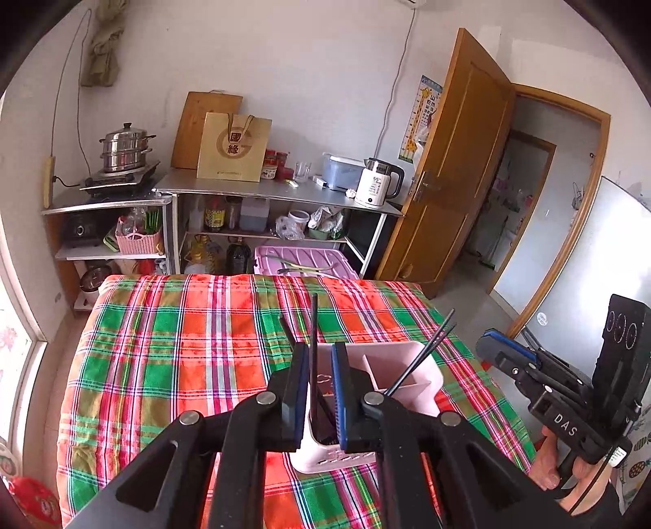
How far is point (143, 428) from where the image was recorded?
0.21 metres

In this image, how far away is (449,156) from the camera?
1141 mm

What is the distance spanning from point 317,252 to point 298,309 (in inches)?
41.09

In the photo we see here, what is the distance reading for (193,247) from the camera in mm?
1269

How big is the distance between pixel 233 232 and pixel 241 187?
385 mm

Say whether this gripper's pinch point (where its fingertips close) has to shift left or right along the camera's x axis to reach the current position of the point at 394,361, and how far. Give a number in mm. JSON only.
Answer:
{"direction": "right", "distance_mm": 85}

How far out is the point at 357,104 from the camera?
47.87 inches

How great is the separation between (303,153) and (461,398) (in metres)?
1.42

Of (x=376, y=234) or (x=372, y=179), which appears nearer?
(x=372, y=179)

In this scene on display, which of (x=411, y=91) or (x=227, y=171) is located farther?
(x=411, y=91)

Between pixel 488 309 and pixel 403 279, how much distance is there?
136.7 centimetres

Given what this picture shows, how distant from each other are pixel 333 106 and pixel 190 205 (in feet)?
3.20

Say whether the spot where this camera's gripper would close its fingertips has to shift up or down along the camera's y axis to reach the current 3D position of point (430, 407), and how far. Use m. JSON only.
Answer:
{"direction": "down", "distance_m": 0.103}

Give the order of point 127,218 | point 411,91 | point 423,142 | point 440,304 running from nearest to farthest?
point 127,218 → point 423,142 → point 411,91 → point 440,304

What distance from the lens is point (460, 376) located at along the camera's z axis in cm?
42.6

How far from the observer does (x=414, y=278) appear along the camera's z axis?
1.71 m

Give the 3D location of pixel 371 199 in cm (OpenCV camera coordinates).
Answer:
(23.8, -41.4, 115.0)

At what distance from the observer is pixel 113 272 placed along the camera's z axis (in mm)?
1027

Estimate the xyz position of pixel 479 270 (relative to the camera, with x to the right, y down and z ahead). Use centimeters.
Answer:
(225.4, -20.3, 309.0)

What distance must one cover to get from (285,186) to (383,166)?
0.49 m

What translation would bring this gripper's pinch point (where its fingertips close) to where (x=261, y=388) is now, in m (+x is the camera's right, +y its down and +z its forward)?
(-0.085, 0.108, 0.186)

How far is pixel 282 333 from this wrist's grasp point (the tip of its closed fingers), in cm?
29.8

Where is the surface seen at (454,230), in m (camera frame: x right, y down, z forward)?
(0.934, -0.389, 1.573)

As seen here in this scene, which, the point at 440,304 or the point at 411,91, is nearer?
the point at 411,91

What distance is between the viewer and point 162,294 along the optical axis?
40.2 cm

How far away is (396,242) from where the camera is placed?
1.39 metres

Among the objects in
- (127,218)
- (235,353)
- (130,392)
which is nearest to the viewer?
(130,392)
